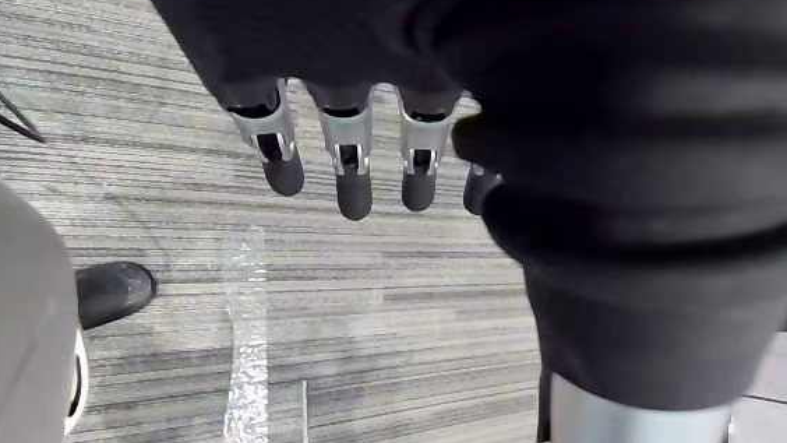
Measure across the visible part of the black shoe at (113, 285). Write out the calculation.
Real span ≈ 6.8 cm
Endpoints: (107, 263), (122, 317)
Apparent span = √((122 − 107)² + (317 − 263)²) = 56 px
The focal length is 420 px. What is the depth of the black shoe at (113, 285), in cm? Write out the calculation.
Distance = focal length × real span ÷ apparent span = 420 × 6.8 ÷ 56 = 51.0 cm
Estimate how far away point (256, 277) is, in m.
0.599
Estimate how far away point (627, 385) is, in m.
0.066
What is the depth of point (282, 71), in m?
0.095
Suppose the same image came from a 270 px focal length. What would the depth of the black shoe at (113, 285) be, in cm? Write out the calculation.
Distance = focal length × real span ÷ apparent span = 270 × 6.8 ÷ 56 = 32.8 cm
